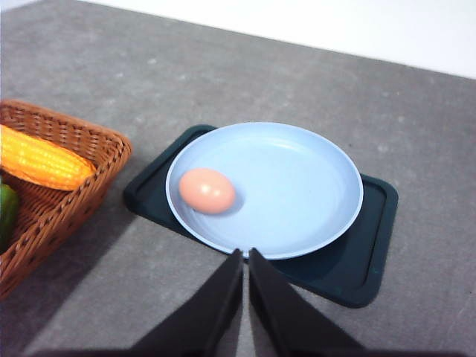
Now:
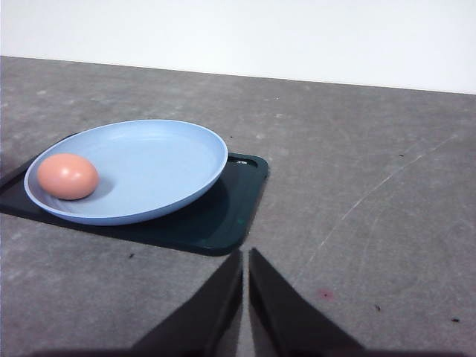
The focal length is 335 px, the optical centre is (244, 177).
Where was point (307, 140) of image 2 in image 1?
[437, 161]
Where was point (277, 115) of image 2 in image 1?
[400, 119]
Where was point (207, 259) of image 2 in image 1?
[343, 309]
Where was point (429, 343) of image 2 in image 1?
out of view
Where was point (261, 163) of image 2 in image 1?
[391, 193]
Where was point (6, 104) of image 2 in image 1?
[121, 74]
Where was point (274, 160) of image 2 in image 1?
[400, 185]
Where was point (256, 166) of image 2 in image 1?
[385, 196]
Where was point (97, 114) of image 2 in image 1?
[209, 97]
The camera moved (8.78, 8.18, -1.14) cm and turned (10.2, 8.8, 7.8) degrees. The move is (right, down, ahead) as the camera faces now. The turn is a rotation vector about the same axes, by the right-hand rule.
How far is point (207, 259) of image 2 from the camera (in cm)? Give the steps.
Match in image 1: (343, 309)
Lens distortion: small
Without the rotation = (343, 309) rotated by (-10.2, -8.8, -7.8) degrees = (317, 364)
Disparity in x = 317 - 207 = 110 px
Pixels from centre = 317 - 244 = 73 px
Depth = (focal length * move right - pixels from centre * move ahead) / disparity = (335 * 8.78 - 73 * (-1.14)) / 110 = (2941.3 - (-83.22)) / 110 = 3024.52 / 110 = 27.5 cm
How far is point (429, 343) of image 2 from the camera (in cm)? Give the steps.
Match in image 1: out of view, so can't triangulate
Estimated depth ≈ 22.4 cm
